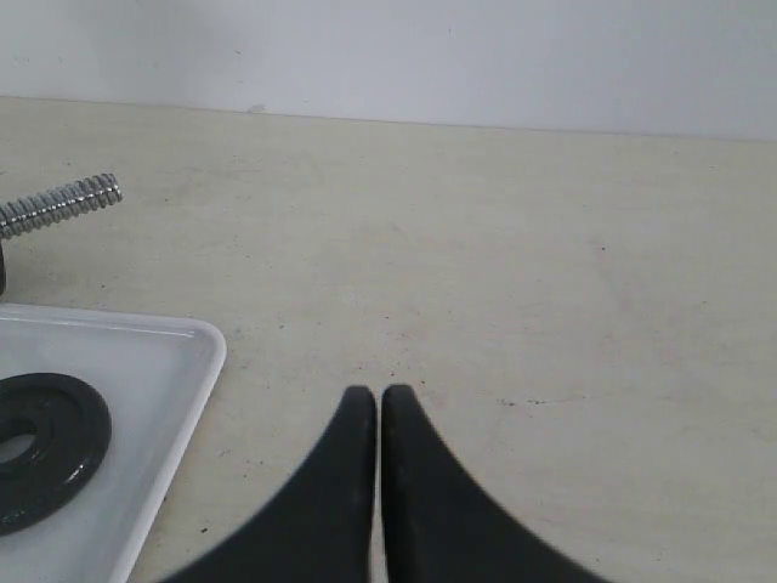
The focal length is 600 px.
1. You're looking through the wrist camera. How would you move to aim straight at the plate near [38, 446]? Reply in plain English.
Lining the jaws up with the plate near [38, 446] requires a translation of 17.0 cm left and 11.6 cm down.
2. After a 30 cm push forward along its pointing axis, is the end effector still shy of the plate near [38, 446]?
no
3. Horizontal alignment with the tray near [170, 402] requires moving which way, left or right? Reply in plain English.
With respect to the fingers, the tray near [170, 402] is located on the left.
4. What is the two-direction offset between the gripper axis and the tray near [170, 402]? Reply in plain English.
The sideways and vertical offset from the gripper's axis to the tray near [170, 402] is 12.0 cm left and 12.1 cm down.
